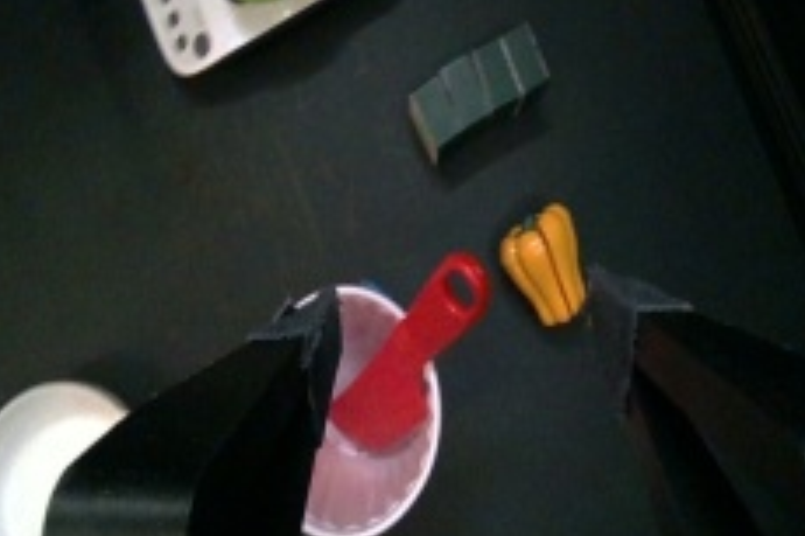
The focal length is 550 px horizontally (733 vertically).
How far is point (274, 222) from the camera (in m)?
0.41
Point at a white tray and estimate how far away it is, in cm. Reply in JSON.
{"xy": [176, 15], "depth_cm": 39.5}
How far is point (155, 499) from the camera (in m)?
0.07
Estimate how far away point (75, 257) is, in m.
0.40
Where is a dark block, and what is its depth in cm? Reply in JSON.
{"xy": [477, 92], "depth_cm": 38.7}
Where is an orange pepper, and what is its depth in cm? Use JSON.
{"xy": [547, 260], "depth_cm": 36.7}
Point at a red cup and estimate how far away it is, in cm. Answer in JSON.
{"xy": [369, 495], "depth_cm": 31.5}
